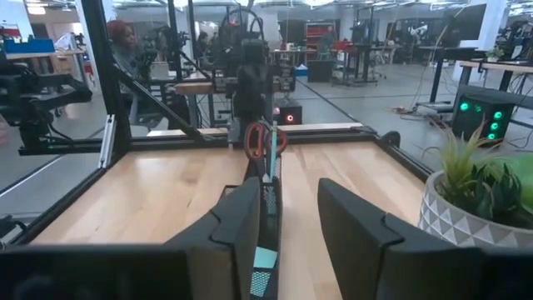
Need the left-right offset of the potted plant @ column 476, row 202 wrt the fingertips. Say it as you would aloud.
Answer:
right: nineteen centimetres
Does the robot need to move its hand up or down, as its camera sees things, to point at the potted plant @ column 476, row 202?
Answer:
down
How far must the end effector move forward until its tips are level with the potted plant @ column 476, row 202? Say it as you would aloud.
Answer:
thirteen centimetres
